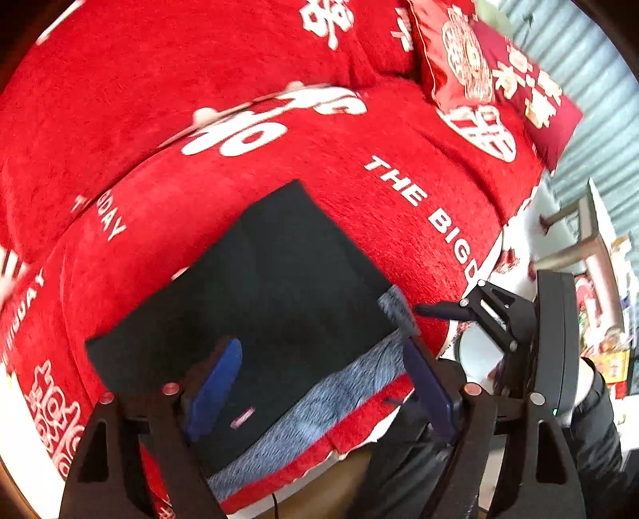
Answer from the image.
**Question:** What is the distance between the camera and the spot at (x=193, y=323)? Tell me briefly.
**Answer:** Roughly 0.199 meters from the viewpoint.

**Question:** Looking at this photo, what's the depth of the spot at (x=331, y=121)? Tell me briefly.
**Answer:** Looks like 0.391 meters.

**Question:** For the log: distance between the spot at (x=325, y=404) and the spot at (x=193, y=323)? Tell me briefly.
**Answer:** They're about 0.136 meters apart.

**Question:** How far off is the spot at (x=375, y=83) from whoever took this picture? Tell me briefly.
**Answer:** I'd say 0.486 meters.

